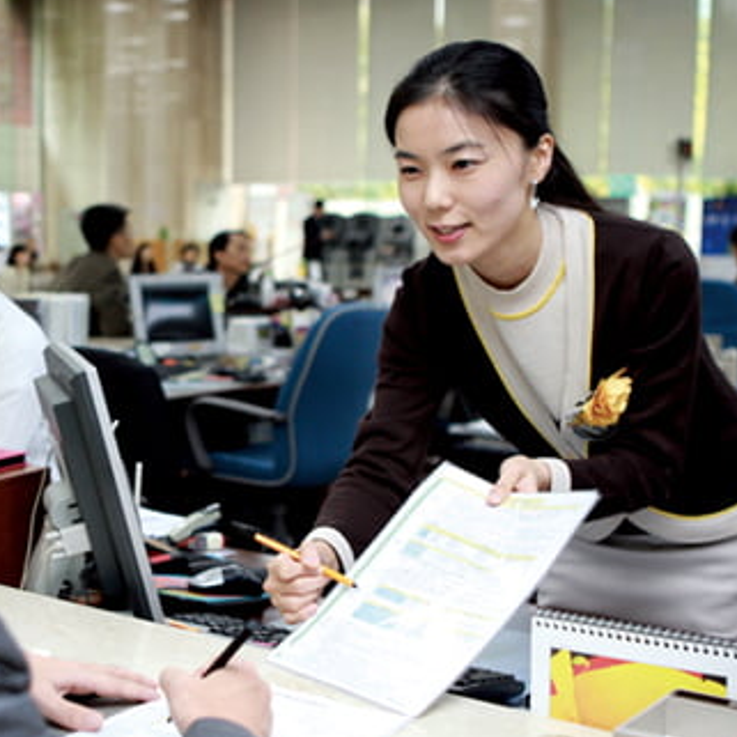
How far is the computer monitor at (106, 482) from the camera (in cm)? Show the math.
Edges: (55, 343), (138, 616)
Physical size across the view ≈ 39.8 cm
Size in pixels = √((138 - 55)² + (616 - 343)²) = 285 px
Focal length ≈ 1210 px
Distance from the camera = focal length · physical size / size in pixels = 1210 · 39.8 / 285 = 169.0 cm
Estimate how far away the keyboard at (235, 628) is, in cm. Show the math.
Edges: (171, 614), (286, 637)
Physical size across the view ≈ 16.8 cm
Size in pixels = √((286 - 171)² + (637 - 614)²) = 117 px
Distance from the camera = focal length · physical size / size in pixels = 1210 · 16.8 / 117 = 173.7 cm
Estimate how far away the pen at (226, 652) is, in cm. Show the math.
Edges: (250, 626), (204, 677)
Physical size across the view ≈ 6.4 cm
Size in pixels = √((250 - 204)² + (677 - 626)²) = 69 px
Distance from the camera = focal length · physical size / size in pixels = 1210 · 6.4 / 69 = 112.2 cm
